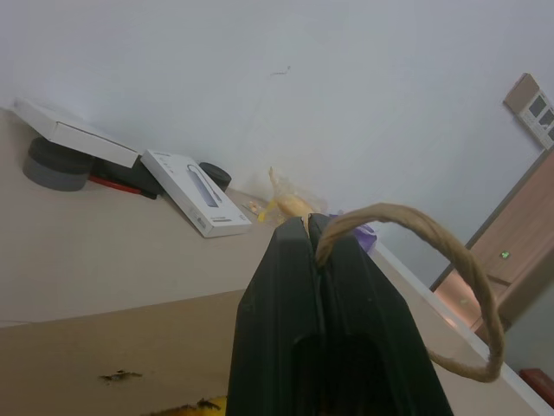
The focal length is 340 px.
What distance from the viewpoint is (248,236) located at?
1.794ft

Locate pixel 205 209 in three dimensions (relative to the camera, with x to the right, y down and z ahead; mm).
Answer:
(-100, -1, 478)

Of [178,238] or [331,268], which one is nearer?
[331,268]

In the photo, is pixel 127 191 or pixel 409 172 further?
pixel 409 172

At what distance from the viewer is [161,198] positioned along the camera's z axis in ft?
1.623

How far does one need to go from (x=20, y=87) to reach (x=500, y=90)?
1.037 meters

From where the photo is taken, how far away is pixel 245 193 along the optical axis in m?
0.706

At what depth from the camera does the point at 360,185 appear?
840 millimetres

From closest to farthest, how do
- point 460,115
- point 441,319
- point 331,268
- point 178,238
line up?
1. point 331,268
2. point 178,238
3. point 441,319
4. point 460,115

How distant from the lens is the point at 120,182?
45.9 cm

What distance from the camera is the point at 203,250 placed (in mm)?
438

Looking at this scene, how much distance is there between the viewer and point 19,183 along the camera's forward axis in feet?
1.175

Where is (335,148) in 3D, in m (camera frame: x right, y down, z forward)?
(0.130, -0.136, 0.755)

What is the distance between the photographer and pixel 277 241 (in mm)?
72

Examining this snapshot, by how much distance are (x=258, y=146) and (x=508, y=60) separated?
691 millimetres

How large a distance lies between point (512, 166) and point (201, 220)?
1.036 m

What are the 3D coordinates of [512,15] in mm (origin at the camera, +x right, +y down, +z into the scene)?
(558, -461, 792)

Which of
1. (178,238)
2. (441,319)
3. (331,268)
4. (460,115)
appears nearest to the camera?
(331,268)

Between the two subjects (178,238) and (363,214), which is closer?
(363,214)

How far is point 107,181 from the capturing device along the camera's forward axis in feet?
1.455

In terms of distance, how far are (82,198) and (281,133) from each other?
0.395m

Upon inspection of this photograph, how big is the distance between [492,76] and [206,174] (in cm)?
76.7

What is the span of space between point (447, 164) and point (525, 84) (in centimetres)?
29.3
